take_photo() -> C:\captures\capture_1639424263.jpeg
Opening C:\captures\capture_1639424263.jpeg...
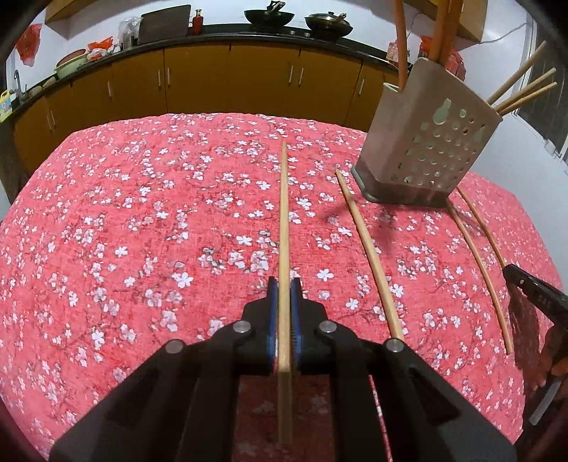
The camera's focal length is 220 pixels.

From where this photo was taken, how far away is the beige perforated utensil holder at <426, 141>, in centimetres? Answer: 14.6
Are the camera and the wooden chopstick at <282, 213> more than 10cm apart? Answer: Yes.
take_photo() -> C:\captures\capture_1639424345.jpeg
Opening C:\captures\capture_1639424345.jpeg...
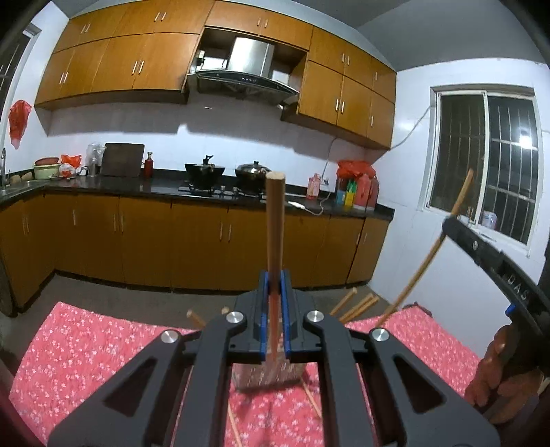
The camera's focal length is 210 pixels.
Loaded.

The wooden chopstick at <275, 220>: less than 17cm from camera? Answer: Yes.
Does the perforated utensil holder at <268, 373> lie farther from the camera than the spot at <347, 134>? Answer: No.
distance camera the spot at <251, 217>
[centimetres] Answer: 142.7
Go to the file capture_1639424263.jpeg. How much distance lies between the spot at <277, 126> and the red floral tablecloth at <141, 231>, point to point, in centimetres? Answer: 21.4
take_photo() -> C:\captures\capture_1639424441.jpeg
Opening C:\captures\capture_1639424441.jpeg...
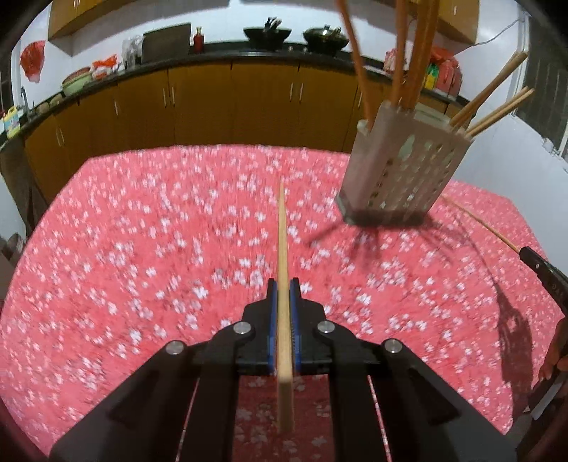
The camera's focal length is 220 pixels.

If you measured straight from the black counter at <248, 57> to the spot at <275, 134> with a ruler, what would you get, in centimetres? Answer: 52.8
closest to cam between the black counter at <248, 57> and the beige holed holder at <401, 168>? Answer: beige holed holder
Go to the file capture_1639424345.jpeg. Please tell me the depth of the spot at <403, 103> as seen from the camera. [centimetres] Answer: 166.0
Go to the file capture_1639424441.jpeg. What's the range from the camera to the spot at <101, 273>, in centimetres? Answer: 16.5
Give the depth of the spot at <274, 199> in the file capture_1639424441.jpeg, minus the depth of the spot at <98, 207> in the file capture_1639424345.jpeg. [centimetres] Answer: -78.7
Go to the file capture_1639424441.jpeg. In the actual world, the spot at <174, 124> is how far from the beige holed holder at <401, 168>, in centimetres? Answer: 138.2
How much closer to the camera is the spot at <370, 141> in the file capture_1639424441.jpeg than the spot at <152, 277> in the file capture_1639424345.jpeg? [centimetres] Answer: 114.5
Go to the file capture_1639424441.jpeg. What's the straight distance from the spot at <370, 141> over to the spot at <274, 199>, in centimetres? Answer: 13.1
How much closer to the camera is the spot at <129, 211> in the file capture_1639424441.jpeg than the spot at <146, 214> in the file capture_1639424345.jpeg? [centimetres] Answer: 96.2
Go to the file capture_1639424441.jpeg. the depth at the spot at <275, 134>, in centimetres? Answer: 129.3
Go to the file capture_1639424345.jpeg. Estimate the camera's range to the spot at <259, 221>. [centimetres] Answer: 145.4
